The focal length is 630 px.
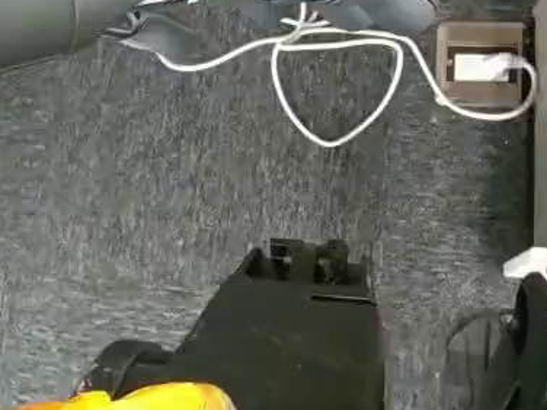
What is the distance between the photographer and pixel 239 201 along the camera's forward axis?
30.47 inches

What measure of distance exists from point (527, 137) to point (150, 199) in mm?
462

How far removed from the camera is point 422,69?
2.463 feet

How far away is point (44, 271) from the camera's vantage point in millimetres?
798

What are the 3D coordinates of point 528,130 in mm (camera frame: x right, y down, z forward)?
(297, -88, 721)

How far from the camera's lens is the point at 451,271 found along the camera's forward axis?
0.720m

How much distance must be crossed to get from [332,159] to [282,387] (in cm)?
52.0

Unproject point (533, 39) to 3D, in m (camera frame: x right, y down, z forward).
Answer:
(0.305, -0.194, 0.720)

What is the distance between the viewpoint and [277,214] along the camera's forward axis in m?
0.764

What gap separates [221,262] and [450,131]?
31.7 centimetres

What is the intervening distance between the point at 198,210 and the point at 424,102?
30.6 centimetres

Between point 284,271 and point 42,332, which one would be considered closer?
point 284,271

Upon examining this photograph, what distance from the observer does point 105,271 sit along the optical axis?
788 mm

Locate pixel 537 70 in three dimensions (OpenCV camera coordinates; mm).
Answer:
(298, -152, 695)

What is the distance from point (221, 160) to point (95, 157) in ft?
0.550

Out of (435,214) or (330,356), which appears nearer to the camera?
(330,356)

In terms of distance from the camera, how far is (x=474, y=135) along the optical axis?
73.2 centimetres

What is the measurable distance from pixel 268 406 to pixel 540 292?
0.191 metres

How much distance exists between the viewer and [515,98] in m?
0.721

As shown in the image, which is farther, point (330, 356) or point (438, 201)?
point (438, 201)

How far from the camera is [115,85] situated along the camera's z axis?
814 millimetres
